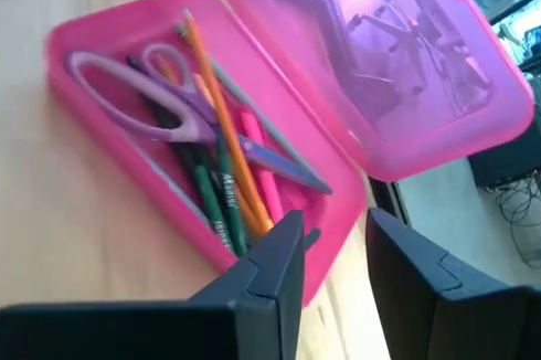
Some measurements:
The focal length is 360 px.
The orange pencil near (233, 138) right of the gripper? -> no
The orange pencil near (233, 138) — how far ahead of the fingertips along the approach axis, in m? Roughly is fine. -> 0.14
